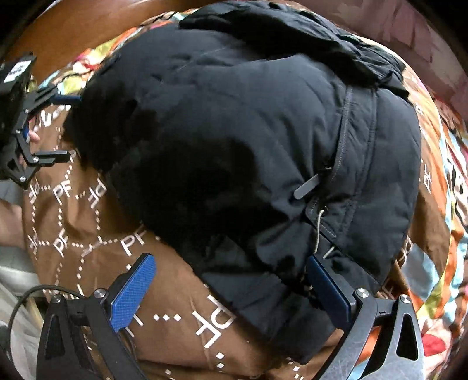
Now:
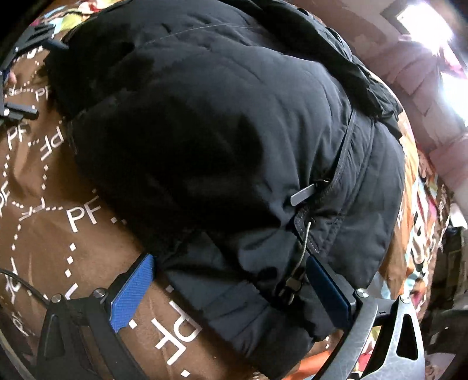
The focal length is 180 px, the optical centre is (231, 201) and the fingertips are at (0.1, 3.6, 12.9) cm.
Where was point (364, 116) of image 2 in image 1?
[361, 89]
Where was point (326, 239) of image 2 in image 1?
[342, 222]
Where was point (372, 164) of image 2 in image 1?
[380, 135]
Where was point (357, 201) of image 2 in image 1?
[369, 178]
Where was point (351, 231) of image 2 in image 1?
[367, 209]
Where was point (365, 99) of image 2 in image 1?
[356, 71]
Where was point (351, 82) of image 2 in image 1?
[336, 60]
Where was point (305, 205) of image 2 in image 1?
[314, 195]
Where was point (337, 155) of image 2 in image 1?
[337, 140]
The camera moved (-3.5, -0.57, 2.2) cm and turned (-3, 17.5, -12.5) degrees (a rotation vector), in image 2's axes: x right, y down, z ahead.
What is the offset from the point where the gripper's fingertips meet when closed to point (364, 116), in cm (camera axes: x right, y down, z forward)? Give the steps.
Same point in image 1: (361, 89)
Lens distortion: too large to triangulate
Depth ~ 17.5 cm
Right of the camera ~ 18.2 cm
Down from the camera ~ -11.7 cm
Offset = (right, down, depth) - fingertips = (18.2, -11.7, 17.5) - (0.1, 3.6, 12.9) = (18.1, -15.3, 4.6) cm
Would the fingertips close on that exact spot? no
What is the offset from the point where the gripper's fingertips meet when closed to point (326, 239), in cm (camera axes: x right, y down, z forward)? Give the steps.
Same point in image 1: (342, 222)
Lens distortion: large, but it has little effect on this depth
With the camera's turn undone = (342, 222) rotated by (3, -17.5, 12.5) degrees = (271, 226)
Disparity in x = 271 - 326 = -55 px
Pixels from centre = 271 - 231 = 40 px
Depth = (focal length * move right - pixels from centre * move ahead) / disparity = (180 * (-3.5) - 40 * 2.2) / (-55) = (-630 - 88) / (-55) = -718 / (-55) = 13.1 cm
Right of the camera ~ 7.8 cm
Down from the camera ~ 3.1 cm
Offset = (right, down, depth) - fingertips = (7.8, 3.1, 13.1) - (0.1, 3.6, 12.9) = (7.7, -0.5, 0.2) cm
Would the fingertips close on that exact spot? no
